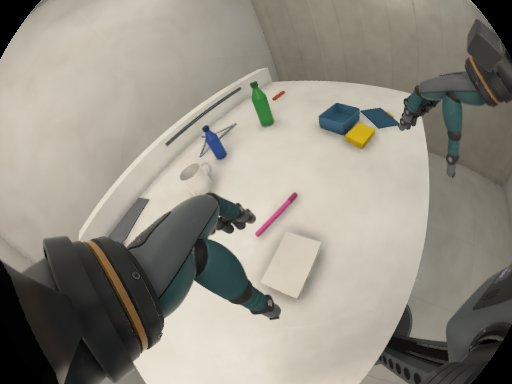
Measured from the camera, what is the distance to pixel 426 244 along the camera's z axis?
2.701 ft

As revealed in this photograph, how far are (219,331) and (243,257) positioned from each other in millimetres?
201

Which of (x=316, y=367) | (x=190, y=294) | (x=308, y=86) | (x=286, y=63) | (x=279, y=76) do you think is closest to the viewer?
(x=316, y=367)

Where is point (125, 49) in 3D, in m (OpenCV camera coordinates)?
(-0.901, -0.984, 0.660)

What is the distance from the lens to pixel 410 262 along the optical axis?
258 millimetres

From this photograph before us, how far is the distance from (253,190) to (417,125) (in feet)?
2.511

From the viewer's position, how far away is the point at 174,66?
1.002 metres

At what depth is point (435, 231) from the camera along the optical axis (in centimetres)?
83.2

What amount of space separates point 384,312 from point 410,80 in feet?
6.211

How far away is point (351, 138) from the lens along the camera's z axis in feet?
1.696

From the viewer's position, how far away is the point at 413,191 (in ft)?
1.147

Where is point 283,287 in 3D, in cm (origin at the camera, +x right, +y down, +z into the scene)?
(5.5, 19.2, 31.0)

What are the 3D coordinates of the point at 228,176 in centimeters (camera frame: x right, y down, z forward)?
(-10.2, -5.8, 63.8)

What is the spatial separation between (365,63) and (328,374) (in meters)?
2.086

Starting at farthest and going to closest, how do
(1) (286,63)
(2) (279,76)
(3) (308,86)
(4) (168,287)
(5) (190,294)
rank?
(2) (279,76)
(1) (286,63)
(3) (308,86)
(5) (190,294)
(4) (168,287)

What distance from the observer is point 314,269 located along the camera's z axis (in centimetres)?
34.3

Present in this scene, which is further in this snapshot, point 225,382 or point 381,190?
point 381,190

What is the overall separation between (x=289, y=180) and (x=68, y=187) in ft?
4.553

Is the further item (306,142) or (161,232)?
(306,142)

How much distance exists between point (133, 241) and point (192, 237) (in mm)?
35

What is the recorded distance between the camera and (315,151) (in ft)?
1.879

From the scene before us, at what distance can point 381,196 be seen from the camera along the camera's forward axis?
385 millimetres

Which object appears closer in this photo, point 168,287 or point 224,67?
point 168,287
